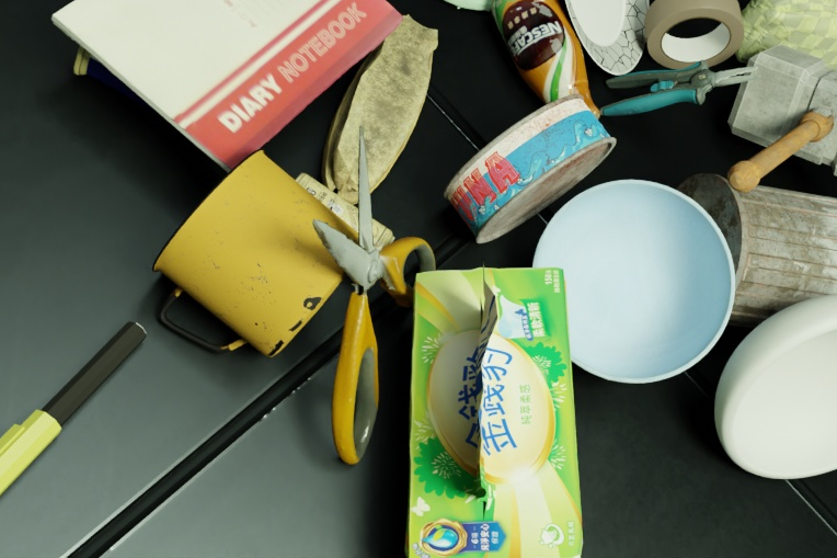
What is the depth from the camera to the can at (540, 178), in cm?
76.0
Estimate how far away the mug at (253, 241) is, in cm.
63.9
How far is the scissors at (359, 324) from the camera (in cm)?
64.1
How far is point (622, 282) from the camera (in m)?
0.733
